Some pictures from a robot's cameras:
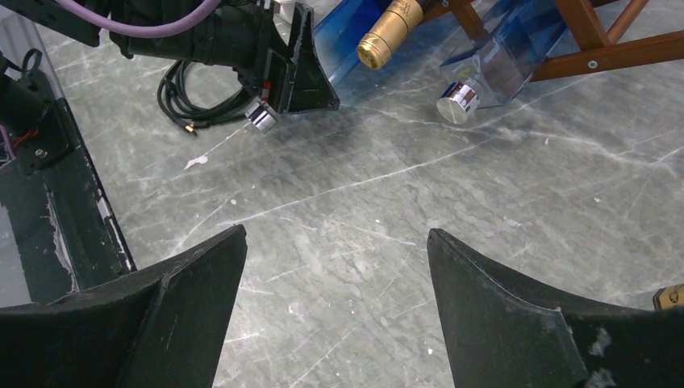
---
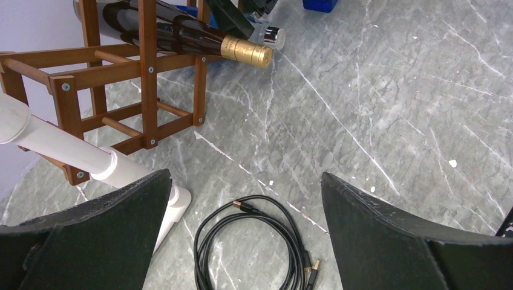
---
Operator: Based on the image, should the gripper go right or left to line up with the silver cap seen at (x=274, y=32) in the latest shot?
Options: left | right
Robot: right
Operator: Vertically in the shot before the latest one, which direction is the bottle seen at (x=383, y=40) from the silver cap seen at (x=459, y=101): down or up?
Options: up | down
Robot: up
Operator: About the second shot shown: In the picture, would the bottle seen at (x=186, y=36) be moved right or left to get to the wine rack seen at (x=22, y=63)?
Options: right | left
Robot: left
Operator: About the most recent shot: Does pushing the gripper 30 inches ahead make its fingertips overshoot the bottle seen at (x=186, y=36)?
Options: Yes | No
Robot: Yes
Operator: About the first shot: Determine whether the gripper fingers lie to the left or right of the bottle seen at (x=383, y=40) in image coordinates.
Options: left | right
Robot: left
